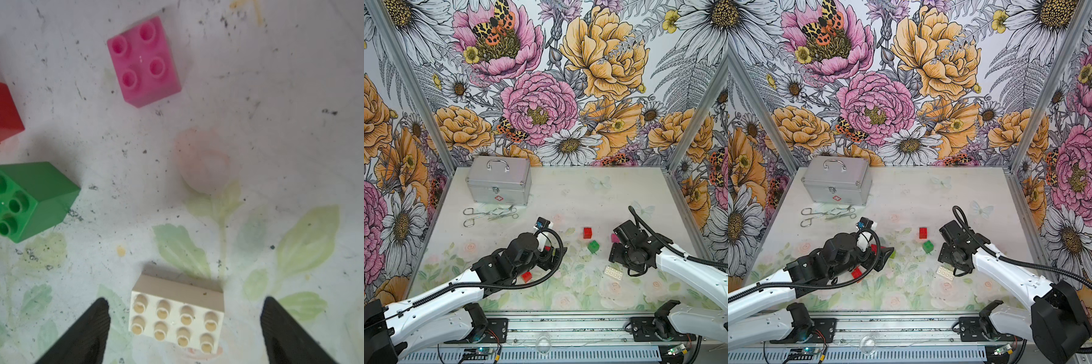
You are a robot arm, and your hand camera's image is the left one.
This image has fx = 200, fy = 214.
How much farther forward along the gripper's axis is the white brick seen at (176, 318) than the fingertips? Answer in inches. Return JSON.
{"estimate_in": 1.0}
